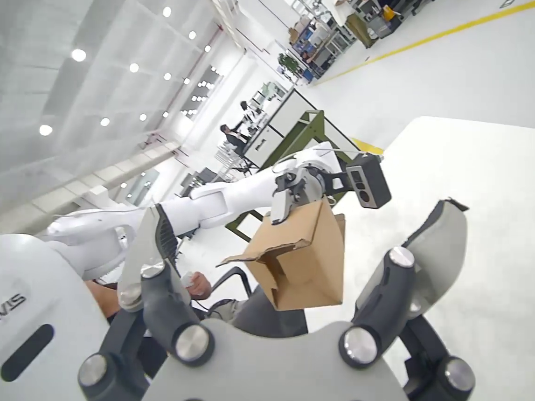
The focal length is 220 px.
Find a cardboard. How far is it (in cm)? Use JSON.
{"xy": [294, 258], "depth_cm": 21.3}
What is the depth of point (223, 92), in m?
5.948
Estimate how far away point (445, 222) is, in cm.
8.0
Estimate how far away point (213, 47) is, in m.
5.973
